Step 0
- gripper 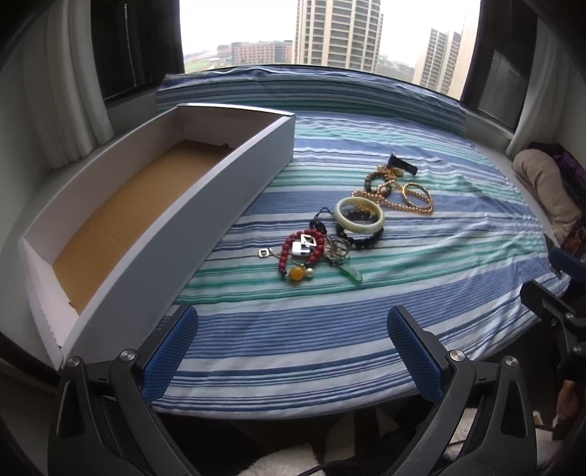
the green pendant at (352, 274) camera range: 28.1 cm.
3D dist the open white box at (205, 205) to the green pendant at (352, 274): 19.9 cm.
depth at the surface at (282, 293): 26.5 cm.
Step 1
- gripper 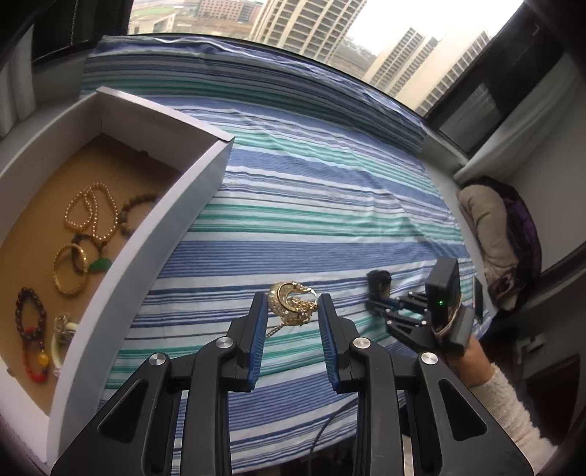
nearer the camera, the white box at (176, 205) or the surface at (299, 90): The white box at (176, 205).
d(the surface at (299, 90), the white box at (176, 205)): 52.8 cm.
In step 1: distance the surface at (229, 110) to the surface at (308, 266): 41.2 cm.
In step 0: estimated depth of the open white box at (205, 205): 24.6 cm.
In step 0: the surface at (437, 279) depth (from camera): 28.1 cm.
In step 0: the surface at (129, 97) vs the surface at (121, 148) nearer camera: The surface at (121, 148).
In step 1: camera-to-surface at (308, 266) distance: 35.1 cm.
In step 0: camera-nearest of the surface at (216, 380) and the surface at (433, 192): The surface at (216, 380).
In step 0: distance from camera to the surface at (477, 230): 34.0 cm.
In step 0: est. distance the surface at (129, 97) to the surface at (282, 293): 89.9 cm.
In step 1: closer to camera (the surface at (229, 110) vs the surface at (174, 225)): The surface at (174, 225).
